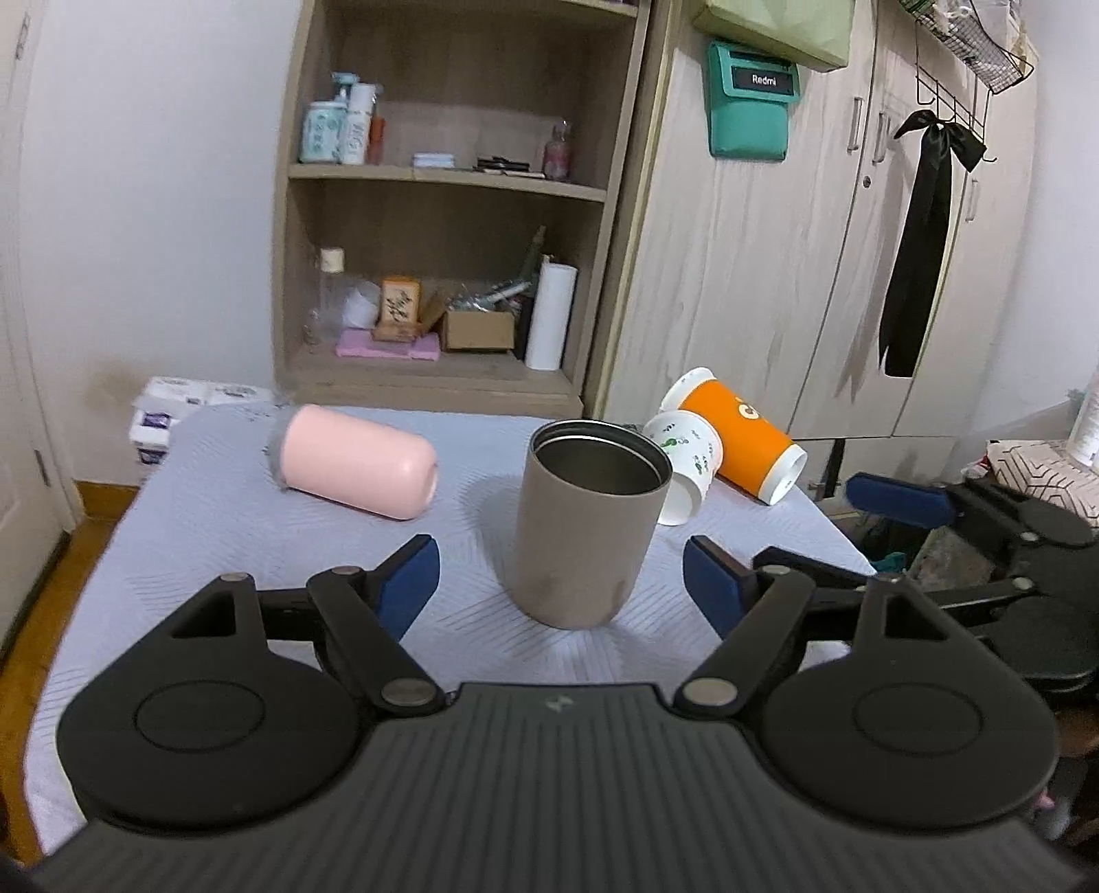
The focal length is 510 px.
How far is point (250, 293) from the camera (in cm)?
94.8
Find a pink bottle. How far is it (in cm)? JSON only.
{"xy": [349, 460], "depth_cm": 32.0}
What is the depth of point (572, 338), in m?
0.841
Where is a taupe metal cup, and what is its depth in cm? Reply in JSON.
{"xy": [585, 507], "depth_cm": 23.6}
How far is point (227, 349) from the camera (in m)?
0.991
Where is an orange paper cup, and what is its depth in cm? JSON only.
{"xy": [764, 463], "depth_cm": 42.7}
